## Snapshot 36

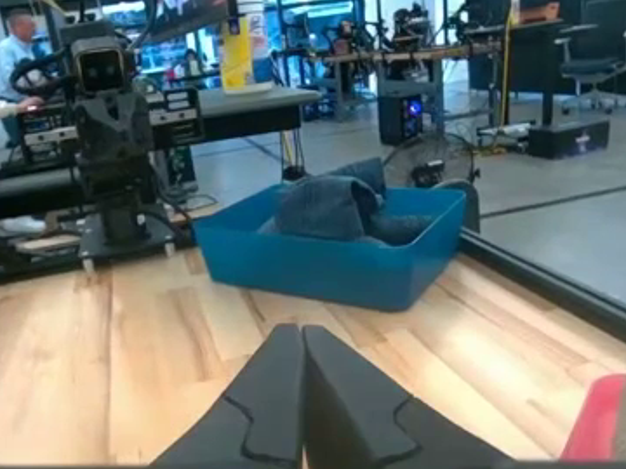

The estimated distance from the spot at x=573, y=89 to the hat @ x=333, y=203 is 552.0 centimetres.
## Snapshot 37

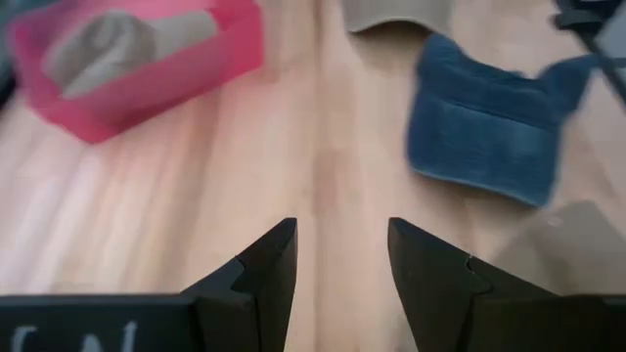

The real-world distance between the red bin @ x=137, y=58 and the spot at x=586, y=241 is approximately 47.4 centimetres.
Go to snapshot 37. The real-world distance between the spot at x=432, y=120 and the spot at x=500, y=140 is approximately 6.2 centimetres.
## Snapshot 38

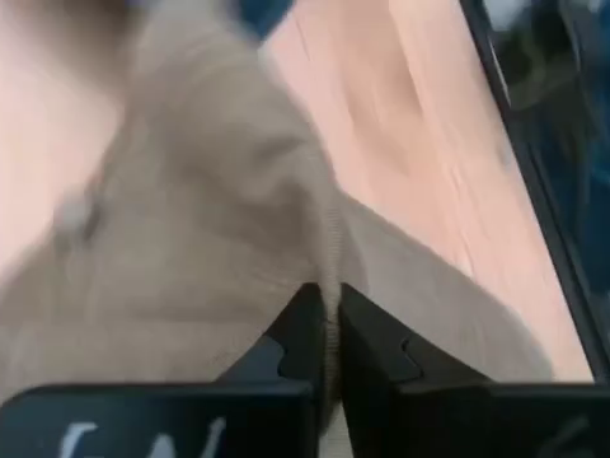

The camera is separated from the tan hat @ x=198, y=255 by 16.1 centimetres.
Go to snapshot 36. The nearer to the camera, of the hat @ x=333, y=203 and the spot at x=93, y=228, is the hat @ x=333, y=203.
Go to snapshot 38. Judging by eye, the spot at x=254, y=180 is 14.7 centimetres from the camera.
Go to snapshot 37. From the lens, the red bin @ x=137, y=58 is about 34.7 centimetres away.
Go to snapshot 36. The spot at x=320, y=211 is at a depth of 55.3 centimetres.
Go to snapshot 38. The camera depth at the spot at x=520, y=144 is 25.5 centimetres.
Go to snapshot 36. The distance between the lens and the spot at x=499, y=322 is 49.6 centimetres.
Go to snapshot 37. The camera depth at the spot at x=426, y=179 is 30.8 centimetres.
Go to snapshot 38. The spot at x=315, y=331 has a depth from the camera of 7.7 centimetres.
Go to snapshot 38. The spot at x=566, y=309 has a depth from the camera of 23.6 centimetres.
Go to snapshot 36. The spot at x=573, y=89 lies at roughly 540.3 centimetres from the camera.
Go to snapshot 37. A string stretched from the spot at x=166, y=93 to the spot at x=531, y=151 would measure 37.3 centimetres.
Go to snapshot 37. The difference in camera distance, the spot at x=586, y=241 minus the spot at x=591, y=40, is -13.2 centimetres.
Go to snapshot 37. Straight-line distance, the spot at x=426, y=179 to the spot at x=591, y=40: 31.5 centimetres.
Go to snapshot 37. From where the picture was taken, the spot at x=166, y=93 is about 35.4 centimetres away.
